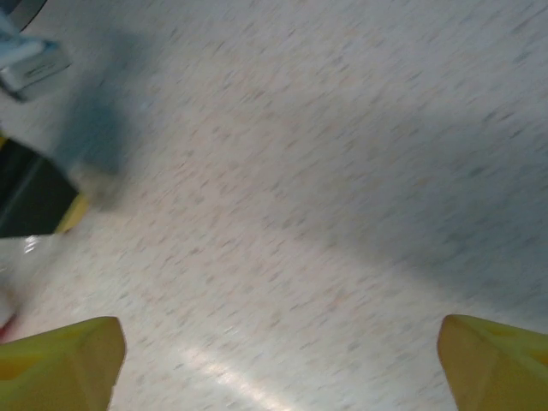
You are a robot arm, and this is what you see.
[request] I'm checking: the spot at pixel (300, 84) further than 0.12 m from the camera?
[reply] yes
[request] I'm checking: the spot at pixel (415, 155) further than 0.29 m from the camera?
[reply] no
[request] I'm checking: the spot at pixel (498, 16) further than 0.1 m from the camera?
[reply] yes
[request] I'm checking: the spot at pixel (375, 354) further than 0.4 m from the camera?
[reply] no
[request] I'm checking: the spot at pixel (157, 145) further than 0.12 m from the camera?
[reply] yes
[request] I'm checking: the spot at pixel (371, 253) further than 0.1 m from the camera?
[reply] yes
